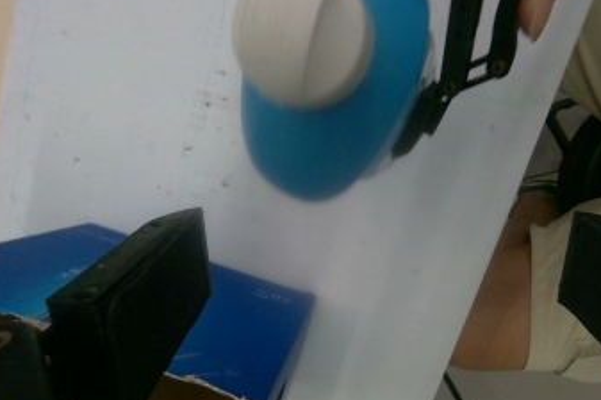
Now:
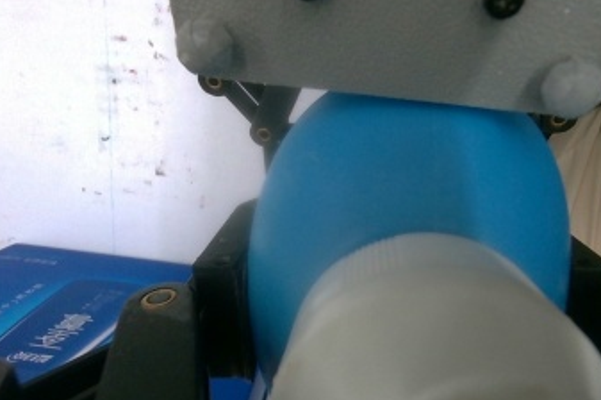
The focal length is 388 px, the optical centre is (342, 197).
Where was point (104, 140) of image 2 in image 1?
[187, 149]
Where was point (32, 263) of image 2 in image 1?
[103, 240]
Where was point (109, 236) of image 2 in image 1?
hidden
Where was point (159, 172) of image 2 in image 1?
[224, 184]
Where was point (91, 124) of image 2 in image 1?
[181, 134]
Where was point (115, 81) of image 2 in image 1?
[208, 104]
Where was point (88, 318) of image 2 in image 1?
hidden
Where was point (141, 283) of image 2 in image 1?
hidden
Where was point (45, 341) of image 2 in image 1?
hidden
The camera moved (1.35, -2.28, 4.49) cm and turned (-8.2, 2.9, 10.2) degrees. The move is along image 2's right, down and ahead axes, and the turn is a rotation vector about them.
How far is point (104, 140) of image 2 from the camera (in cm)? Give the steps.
Same point in image 1: (187, 149)
Lens distortion: small
Without the rotation = (187, 149) rotated by (8.2, -2.9, -10.2) degrees = (148, 122)
Parallax in x = 148 - 104 = 44 px
Pixels from centre = 148 - 342 = -194 px
Depth = (focal length * move right - pixels from centre * move ahead) / parallax = (388 * 1.35 - (-194) * 4.49) / 44 = (523.8 - (-871.06)) / 44 = 1394.86 / 44 = 31.7 cm
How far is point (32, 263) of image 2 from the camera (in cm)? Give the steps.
Same point in image 1: (103, 240)
Lens distortion: small
Without the rotation = (103, 240) rotated by (8.2, -2.9, -10.2) degrees = (85, 229)
Parallax in x = 85 - 32 = 53 px
Pixels from centre = 85 - 342 = -257 px
Depth = (focal length * move right - pixels from centre * move ahead) / parallax = (388 * 1.35 - (-257) * 4.49) / 53 = (523.8 - (-1153.93)) / 53 = 1677.73 / 53 = 31.7 cm
